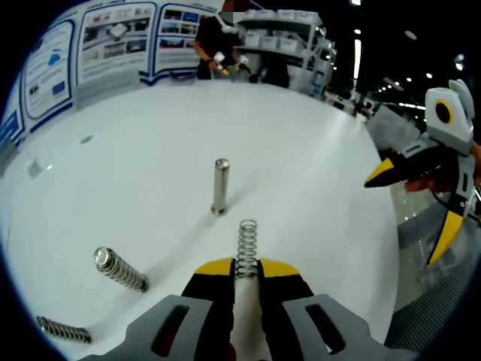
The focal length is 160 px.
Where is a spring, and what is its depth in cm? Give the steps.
Location: (246, 244)
Edge pixels: (237, 248), (256, 248)
Span in the image = 256 - 237 = 19 px
True span ~ 1.7 cm
Distance = focal length * true span / span in the image = 160 * 1.7 / 19 = 14.3 cm
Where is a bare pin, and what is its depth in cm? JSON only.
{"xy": [219, 186], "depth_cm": 13.2}
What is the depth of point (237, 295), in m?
0.100
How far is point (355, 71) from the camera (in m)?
3.358
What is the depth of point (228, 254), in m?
0.126
